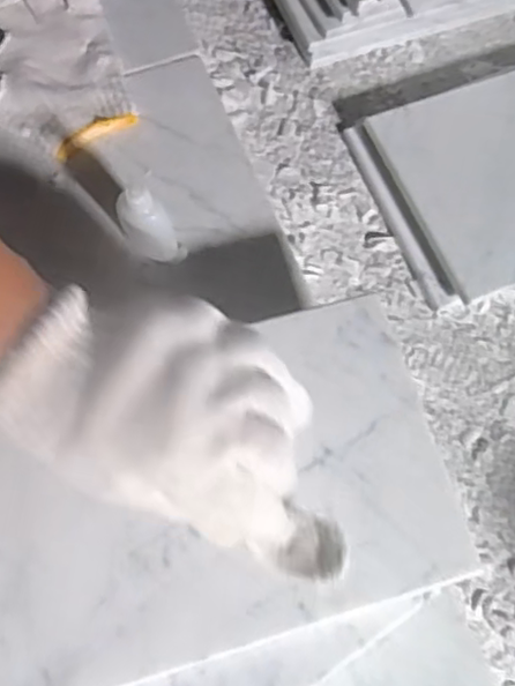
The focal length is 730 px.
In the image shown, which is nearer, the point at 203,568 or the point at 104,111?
the point at 203,568

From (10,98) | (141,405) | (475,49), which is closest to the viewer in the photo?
(141,405)

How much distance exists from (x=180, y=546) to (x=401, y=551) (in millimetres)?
111

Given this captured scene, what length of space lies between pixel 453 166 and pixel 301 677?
0.336 m

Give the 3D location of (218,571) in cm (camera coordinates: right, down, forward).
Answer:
(-2.1, 10.7, 38.7)

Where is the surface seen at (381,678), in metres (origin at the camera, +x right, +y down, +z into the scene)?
(0.065, 0.175, 0.444)

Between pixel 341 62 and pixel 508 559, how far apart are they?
1.223 feet

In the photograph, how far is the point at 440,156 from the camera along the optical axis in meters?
0.522

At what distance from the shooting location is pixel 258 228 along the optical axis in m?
0.515

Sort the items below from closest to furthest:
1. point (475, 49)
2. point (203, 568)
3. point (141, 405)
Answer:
point (141, 405) → point (203, 568) → point (475, 49)

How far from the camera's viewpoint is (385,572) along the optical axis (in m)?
0.396

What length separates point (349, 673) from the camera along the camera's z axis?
44.2 cm

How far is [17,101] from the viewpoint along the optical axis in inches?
19.97

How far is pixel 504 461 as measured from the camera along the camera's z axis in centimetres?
49.9

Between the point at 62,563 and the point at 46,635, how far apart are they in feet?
0.103

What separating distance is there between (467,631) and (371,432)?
14.0 cm

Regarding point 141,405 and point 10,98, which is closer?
point 141,405

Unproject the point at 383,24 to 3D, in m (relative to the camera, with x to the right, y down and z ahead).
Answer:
(0.099, -0.252, 0.548)

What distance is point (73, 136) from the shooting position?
1.643 feet

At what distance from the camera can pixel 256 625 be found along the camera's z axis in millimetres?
381

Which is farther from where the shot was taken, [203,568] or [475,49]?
[475,49]

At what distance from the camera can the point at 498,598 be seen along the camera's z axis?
47.7cm

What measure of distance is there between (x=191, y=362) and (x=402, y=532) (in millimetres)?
156
